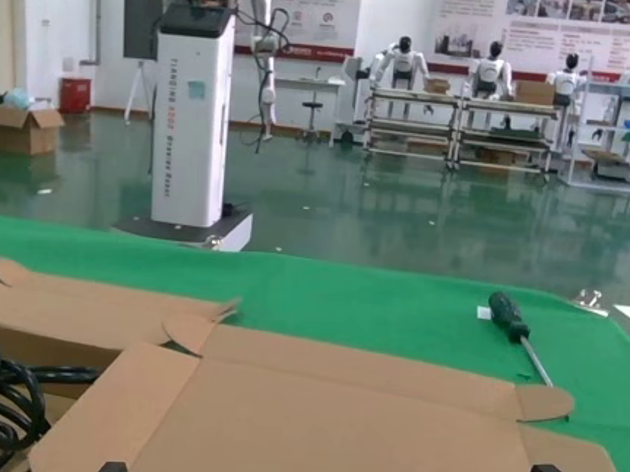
**I need the actual distance from the point at (x=276, y=364) to the point at (x=46, y=37), not the on-screen one.**
They're about 6.98 m apart.

**The point at (x=18, y=123) — depth?**
5.00 m, roughly.

**I want to know how far the point at (x=276, y=364) is from the camera.**
0.43 m from the camera.

**Does the point at (x=180, y=105) lie beyond 3.2 m of the camera?**
Nope

**What depth does the camera see the point at (x=222, y=449) at?**
Looks like 0.34 m.

**Would you say the point at (x=586, y=241) sits under 2 m away from the camera?**
Nope

**What's farther from the viewpoint: the point at (x=46, y=37) or the point at (x=221, y=247)?**
The point at (x=46, y=37) is deeper.

